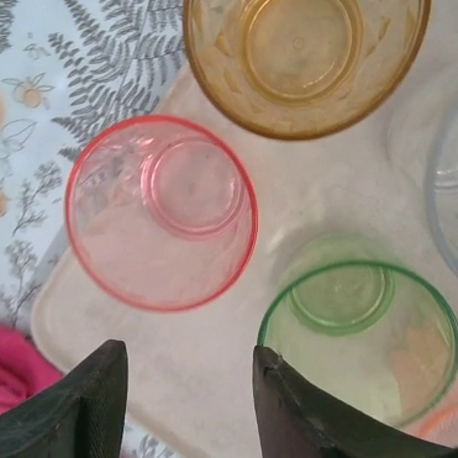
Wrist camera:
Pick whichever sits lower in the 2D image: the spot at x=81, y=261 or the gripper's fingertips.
the gripper's fingertips
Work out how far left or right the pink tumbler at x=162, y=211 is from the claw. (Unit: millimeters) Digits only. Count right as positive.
-16
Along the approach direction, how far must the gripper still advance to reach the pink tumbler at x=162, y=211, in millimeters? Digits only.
145
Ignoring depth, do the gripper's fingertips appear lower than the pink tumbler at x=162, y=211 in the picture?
yes
